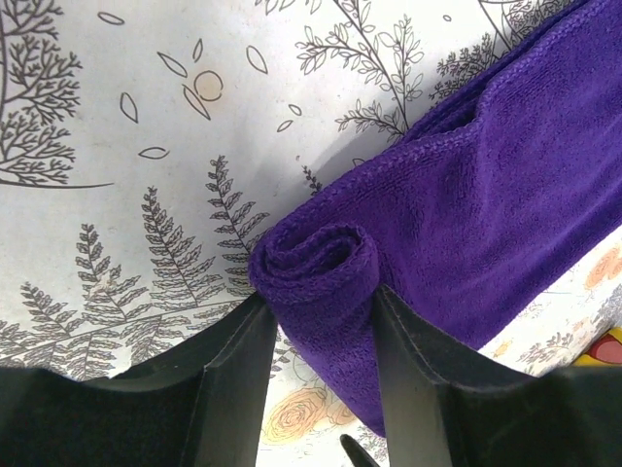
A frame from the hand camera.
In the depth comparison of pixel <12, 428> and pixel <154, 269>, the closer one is pixel <12, 428>.
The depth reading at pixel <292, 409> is 19.6 cm.
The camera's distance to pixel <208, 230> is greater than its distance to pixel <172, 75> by 2.6 cm.
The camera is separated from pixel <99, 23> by 8.7 cm.
